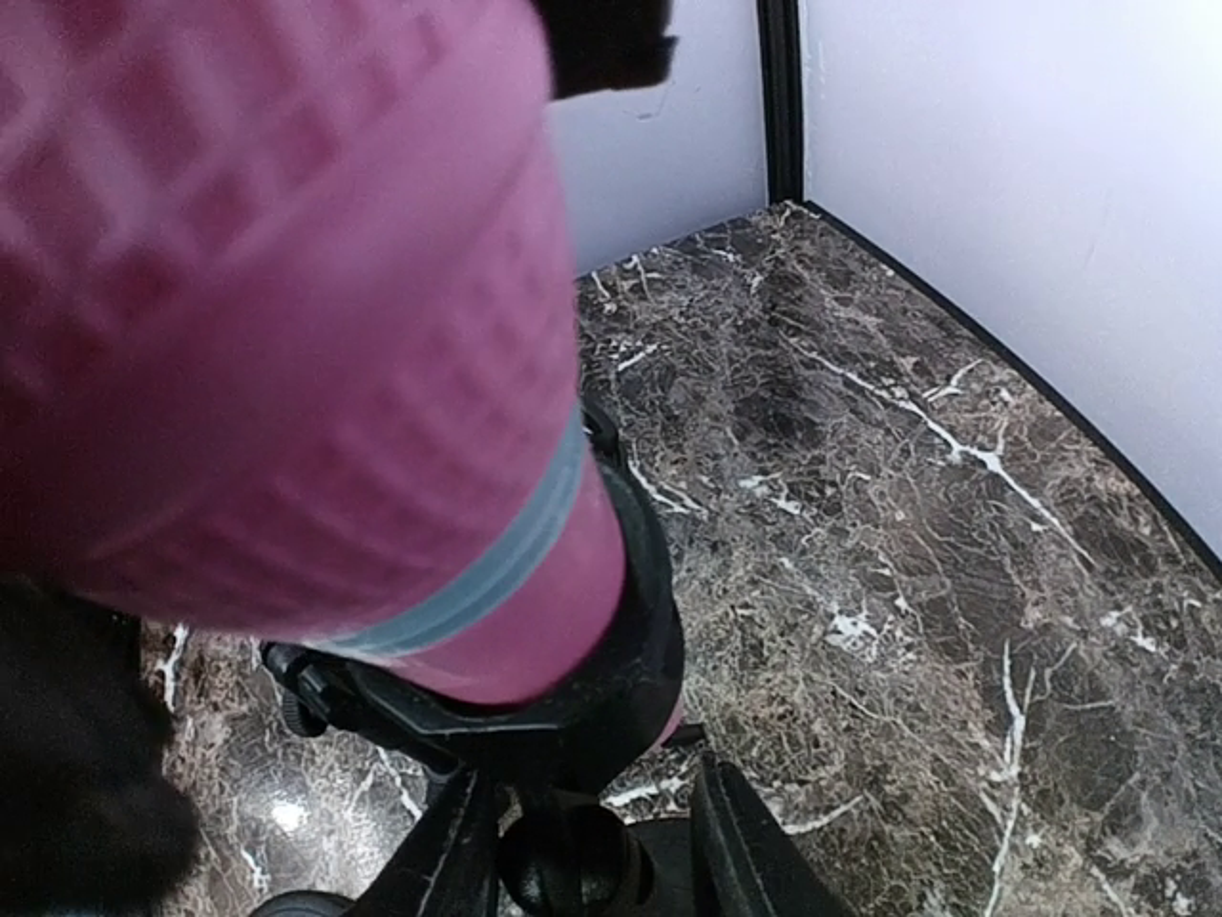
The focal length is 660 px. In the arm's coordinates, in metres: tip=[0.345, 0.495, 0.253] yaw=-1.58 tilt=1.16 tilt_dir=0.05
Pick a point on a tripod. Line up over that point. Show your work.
Tripod: at (566, 860)
Going straight down, the gripper lands at: (595, 792)
Error right in the picture ≈ -0.005 m
Error up in the picture ≈ -0.011 m
Picture right, in the arm's axes = (cos(yaw), sin(yaw)) = (cos(-1.58), sin(-1.58)) = (-0.009, -1.000)
Picture up, in the arm's axes = (-sin(yaw), cos(yaw)) = (1.000, -0.009)
Move = error right × picture right + error up × picture up = -0.005 × (-0.009, -1.000) + (-0.011) × (1.000, -0.009) = (-0.011, 0.005) m
Goal = tip + move = (0.345, 0.495) + (-0.011, 0.005) = (0.334, 0.500) m
Length of the move = √((-0.011)² + 0.005²) = 0.012 m
Lined up before the move (within 0.02 m)? 0.012 < 0.02, so yes
